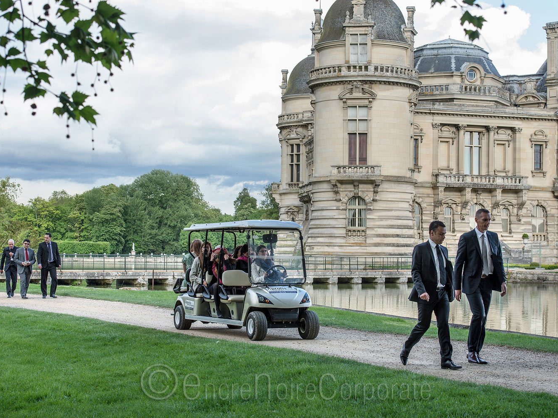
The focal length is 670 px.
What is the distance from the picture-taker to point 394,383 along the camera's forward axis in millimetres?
8791

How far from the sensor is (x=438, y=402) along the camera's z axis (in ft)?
26.2

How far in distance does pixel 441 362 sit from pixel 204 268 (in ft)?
20.7

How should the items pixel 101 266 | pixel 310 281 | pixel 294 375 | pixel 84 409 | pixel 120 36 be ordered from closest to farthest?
pixel 120 36 < pixel 84 409 < pixel 294 375 < pixel 310 281 < pixel 101 266

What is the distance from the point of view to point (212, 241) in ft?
51.8

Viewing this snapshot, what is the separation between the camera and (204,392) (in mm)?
8634

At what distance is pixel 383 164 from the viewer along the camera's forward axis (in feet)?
151

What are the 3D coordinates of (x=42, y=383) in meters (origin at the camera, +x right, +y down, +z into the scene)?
(-3.20, 2.36, 9.11)

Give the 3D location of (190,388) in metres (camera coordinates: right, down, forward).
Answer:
(-1.17, 2.37, 8.84)

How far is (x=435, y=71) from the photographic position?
5797 cm

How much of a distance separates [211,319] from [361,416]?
7.71 metres

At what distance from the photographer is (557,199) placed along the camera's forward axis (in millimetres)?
55543

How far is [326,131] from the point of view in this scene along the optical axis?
46160 millimetres

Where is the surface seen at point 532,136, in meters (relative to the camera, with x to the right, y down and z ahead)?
(20.91, -6.00, 55.25)

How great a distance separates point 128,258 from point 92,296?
89.2ft

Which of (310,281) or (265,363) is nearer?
(265,363)

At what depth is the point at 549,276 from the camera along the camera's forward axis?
41.7 meters

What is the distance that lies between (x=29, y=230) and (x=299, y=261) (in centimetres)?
6160

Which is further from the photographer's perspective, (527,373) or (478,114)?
(478,114)

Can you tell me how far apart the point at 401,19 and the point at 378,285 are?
1995cm

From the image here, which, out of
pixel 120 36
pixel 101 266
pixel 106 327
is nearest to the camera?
pixel 120 36

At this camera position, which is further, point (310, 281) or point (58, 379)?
point (310, 281)

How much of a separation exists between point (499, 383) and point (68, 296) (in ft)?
60.4
